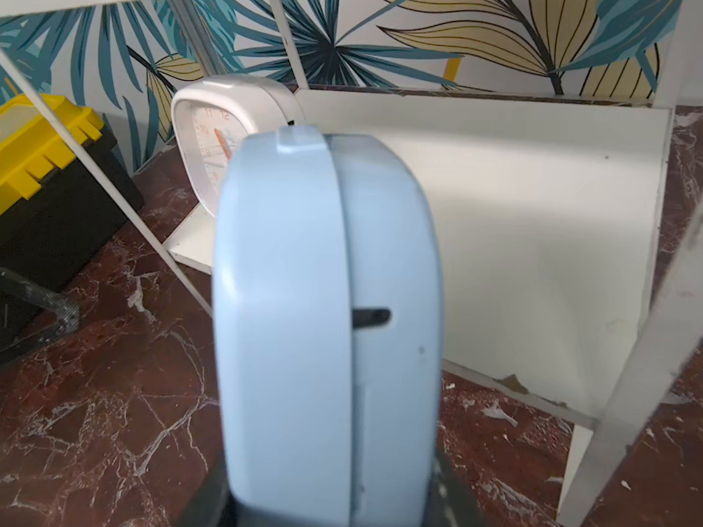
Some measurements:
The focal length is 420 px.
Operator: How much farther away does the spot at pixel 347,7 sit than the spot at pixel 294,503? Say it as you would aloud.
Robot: Fifty-five centimetres.
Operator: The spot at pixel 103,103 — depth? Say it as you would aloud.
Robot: Seventy centimetres.
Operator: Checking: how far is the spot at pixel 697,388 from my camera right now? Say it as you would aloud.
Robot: Thirty-two centimetres.
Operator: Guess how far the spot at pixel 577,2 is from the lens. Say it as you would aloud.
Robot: Forty-nine centimetres.
